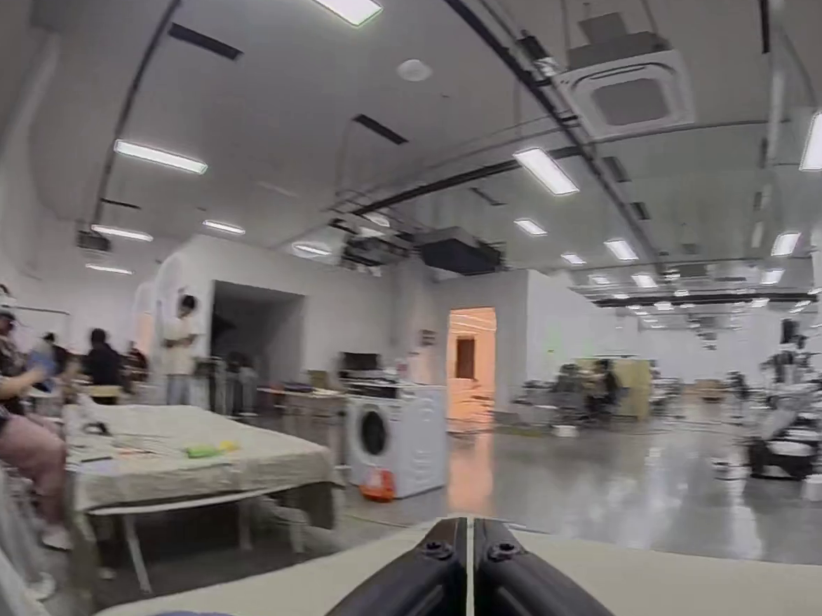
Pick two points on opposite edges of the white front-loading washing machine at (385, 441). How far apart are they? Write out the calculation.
Real size ≈ 79.7 cm
Edge pixels: (347, 443), (446, 439)
Size in the image = √((446 − 347)² + (443 − 439)²) = 99 px
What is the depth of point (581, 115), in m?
3.075
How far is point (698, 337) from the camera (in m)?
7.527
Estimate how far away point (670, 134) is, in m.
5.601
